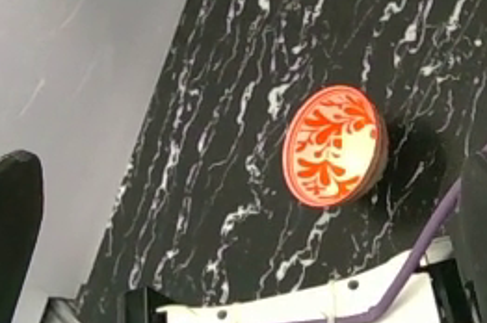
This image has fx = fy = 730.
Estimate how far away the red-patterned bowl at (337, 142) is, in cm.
68.1
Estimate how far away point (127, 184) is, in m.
0.996
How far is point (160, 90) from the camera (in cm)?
101.2
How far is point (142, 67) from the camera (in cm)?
104.6
